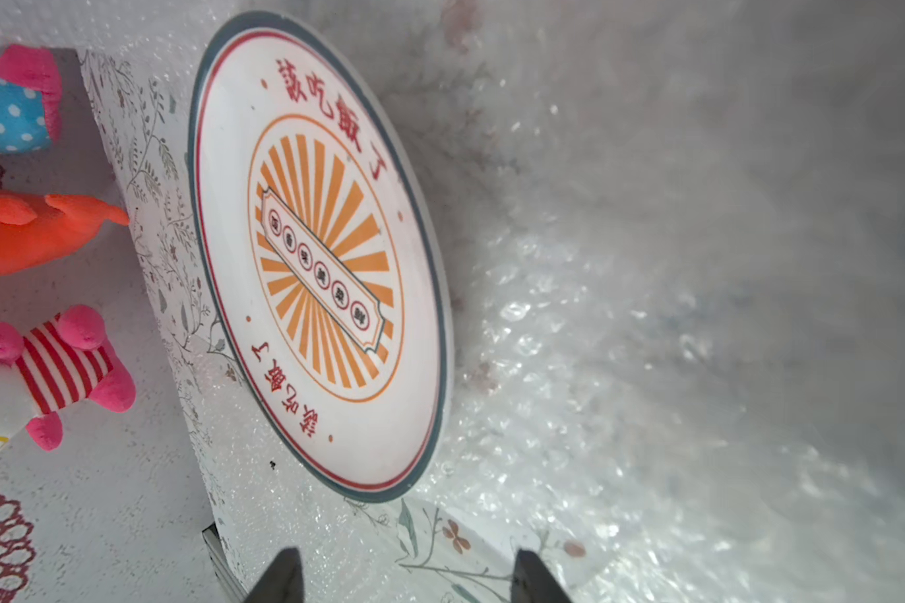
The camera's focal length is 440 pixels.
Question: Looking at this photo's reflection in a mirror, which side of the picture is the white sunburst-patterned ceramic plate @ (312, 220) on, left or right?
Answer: right

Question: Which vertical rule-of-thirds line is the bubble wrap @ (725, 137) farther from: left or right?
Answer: left

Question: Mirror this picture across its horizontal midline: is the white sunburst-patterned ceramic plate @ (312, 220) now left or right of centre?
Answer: left

